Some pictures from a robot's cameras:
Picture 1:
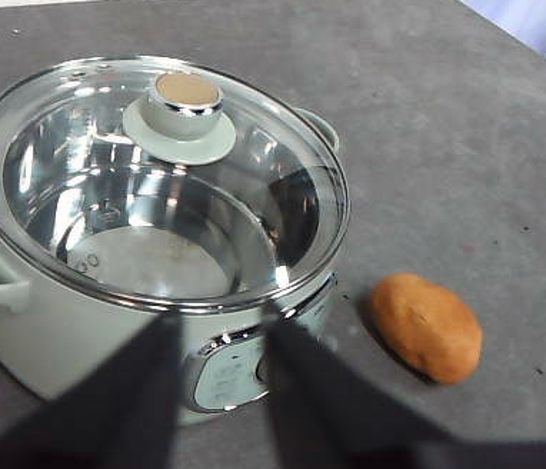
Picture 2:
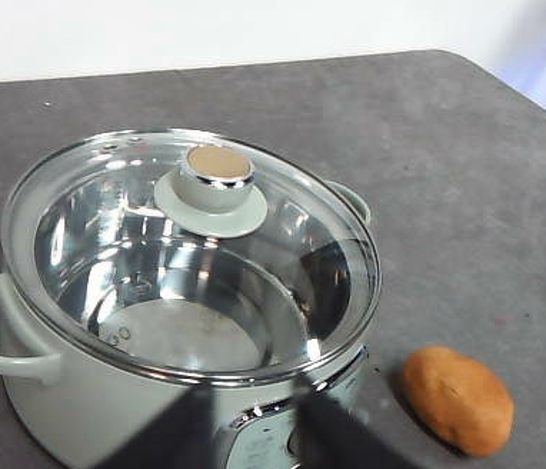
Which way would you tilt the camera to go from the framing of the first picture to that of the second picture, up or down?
Up.
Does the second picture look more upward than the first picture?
Yes.
